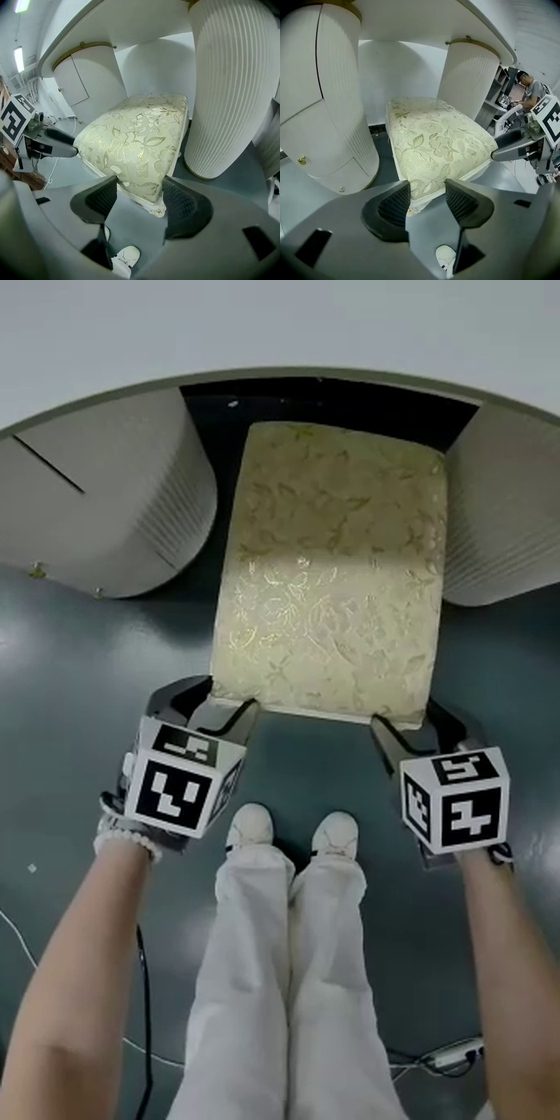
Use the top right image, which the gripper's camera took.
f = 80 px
what is distance of the cushion located at 434,142 to the camera
Give it in centimeters. 11.7
Tell me the distance between the camera and pixel 454,200. Give it in centimeters. 7.0
Does pixel 383,97 lie beyond 98 centimeters of the camera? Return a boolean. false
Tell me the distance between the cushion located at 434,142 and pixel 480,73. Give it in centimeters. 39.2
Give me the range from the camera to pixel 454,103. Give it in centimeters. 37.7
Which is closer to where the photo was taken from, pixel 373,81 or pixel 450,65? pixel 450,65
